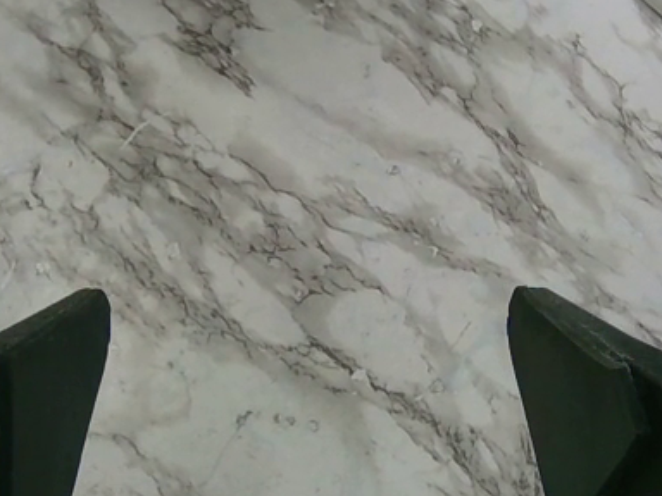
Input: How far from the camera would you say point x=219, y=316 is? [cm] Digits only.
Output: 37
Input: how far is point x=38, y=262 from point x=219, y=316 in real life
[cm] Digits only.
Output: 10
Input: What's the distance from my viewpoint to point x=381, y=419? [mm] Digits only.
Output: 362
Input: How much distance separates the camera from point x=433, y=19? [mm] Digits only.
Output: 490
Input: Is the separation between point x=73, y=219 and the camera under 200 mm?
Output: No
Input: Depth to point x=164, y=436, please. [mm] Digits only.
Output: 337
